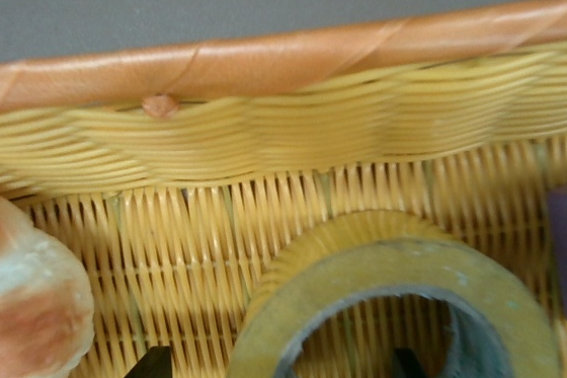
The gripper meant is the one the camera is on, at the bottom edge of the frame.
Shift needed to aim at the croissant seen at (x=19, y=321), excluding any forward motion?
About 81 mm left and 35 mm up.
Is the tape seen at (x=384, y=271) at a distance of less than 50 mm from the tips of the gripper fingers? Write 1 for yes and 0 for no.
0
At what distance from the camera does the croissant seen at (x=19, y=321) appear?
Somewhere near 124 mm.
